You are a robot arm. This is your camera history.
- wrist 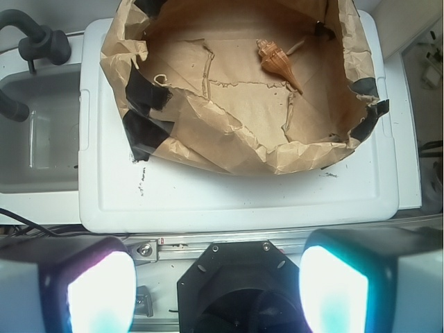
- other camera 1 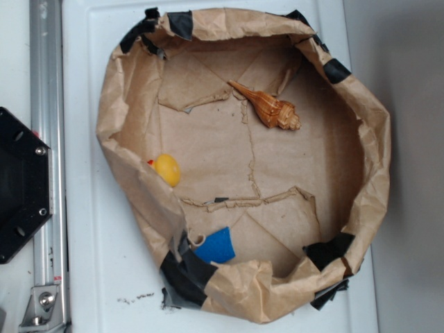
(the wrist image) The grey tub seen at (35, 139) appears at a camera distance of 32.4 centimeters.
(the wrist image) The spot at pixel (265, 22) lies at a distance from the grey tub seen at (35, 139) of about 37.1 centimeters.
